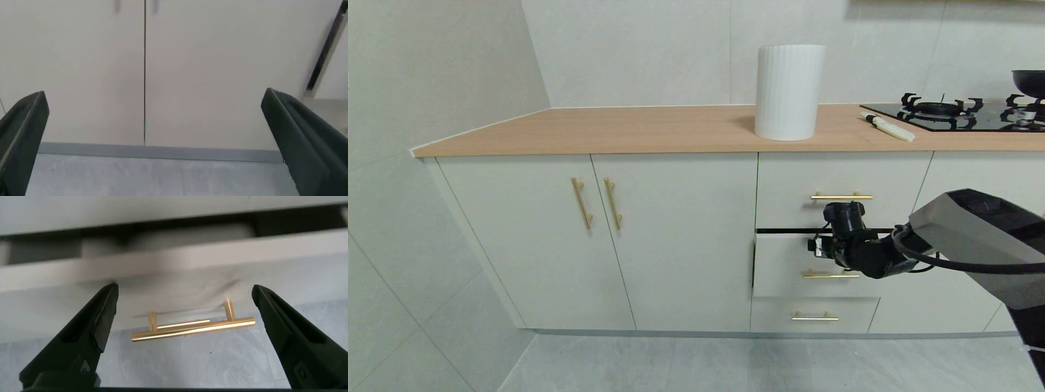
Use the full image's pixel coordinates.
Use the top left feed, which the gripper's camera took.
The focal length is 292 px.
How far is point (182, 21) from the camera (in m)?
0.65
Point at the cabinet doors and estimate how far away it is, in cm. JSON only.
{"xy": [225, 28], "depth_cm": 65.1}
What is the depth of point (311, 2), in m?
0.60
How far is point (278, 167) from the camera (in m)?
0.97
